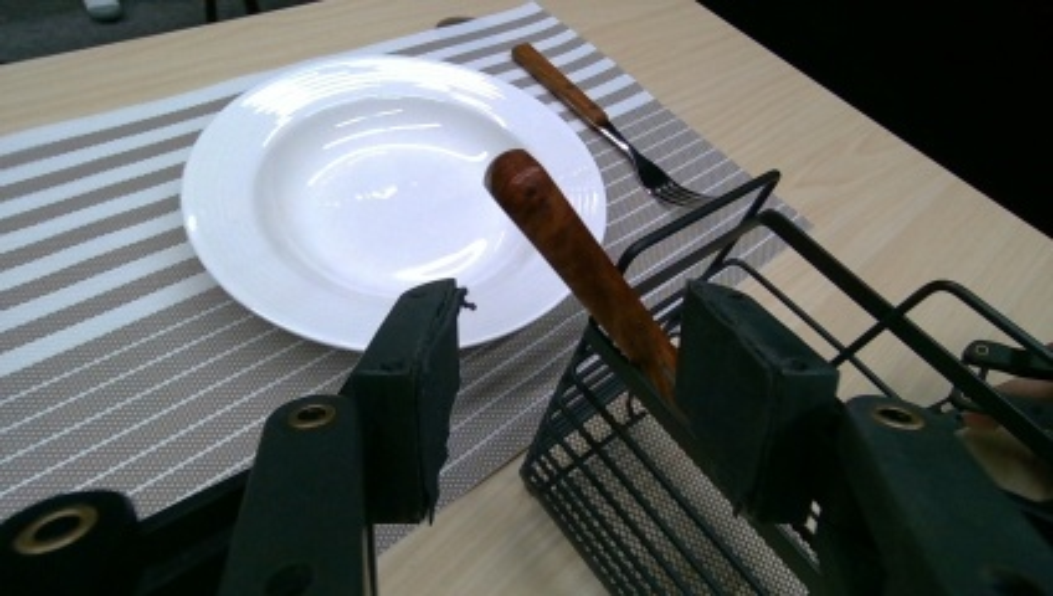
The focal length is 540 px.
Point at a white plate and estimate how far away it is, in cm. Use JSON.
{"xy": [341, 212], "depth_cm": 28.9}
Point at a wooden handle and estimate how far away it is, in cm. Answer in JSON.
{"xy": [527, 194], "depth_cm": 9.5}
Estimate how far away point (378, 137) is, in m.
0.319
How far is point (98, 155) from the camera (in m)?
0.295
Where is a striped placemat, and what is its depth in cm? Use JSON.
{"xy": [147, 371], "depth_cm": 23.2}
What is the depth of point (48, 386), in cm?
22.1
